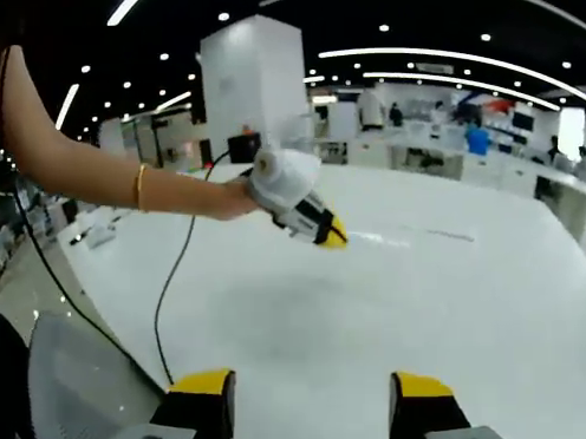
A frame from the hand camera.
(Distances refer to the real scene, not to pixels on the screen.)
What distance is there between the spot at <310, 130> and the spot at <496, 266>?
Measured in 3D, the distance from the spot at <310, 130> to the spot at <496, 266> is 209.8 cm.

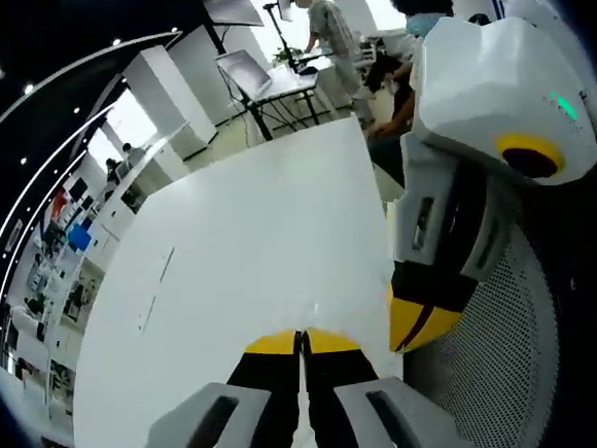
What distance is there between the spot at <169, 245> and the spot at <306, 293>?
Measured in 3D, the distance from the spot at <169, 245> to the spot at <306, 293> is 27.5 cm.

